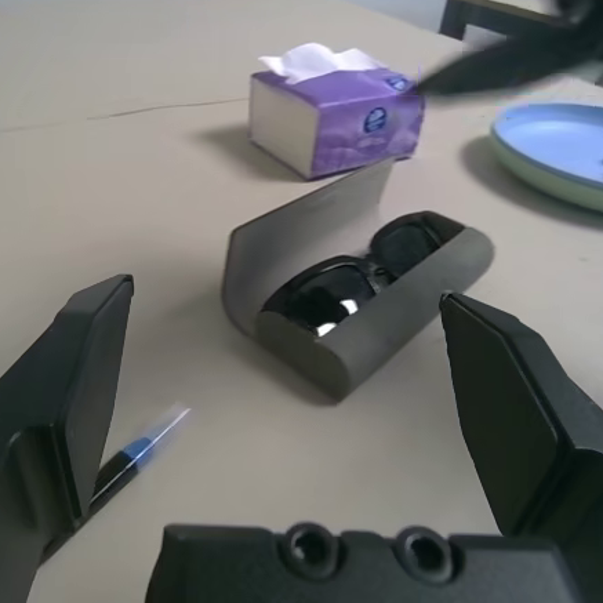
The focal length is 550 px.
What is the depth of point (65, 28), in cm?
78.8
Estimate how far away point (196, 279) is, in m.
0.330
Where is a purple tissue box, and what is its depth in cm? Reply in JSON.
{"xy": [331, 123], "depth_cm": 41.5}
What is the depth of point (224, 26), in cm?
83.8
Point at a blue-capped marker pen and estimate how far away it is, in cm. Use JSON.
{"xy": [113, 475], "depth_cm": 21.5}
